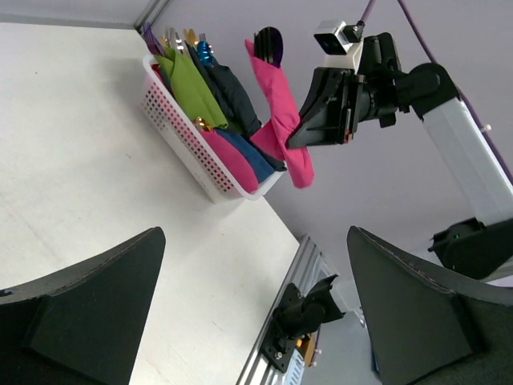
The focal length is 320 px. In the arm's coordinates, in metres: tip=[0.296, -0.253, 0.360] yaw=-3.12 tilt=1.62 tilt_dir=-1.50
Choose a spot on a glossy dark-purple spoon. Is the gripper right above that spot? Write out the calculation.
Glossy dark-purple spoon: pixel (274, 45)
Where the gripper would land: (30, 375)
Error right in the picture ≈ 0.037 m
Error up in the picture ≈ 0.305 m
Picture right, in the arm's axes = (cos(yaw), sin(yaw)) = (cos(-3.12), sin(-3.12)) = (-1.000, -0.022)
Picture up, in the arm's axes = (-sin(yaw), cos(yaw)) = (0.022, -1.000)
Move = error right * picture right + error up * picture up = 0.037 * (-1.000, -0.022) + 0.305 * (0.022, -1.000) = (-0.030, -0.306) m
New position = tip + move = (0.296, -0.253) + (-0.030, -0.306) = (0.266, -0.559) m
Distance to move = sqrt((-0.030)^2 + (-0.306)^2) = 0.307 m
Lined up (within 0.02 m)? 0.307 >= 0.02, so no
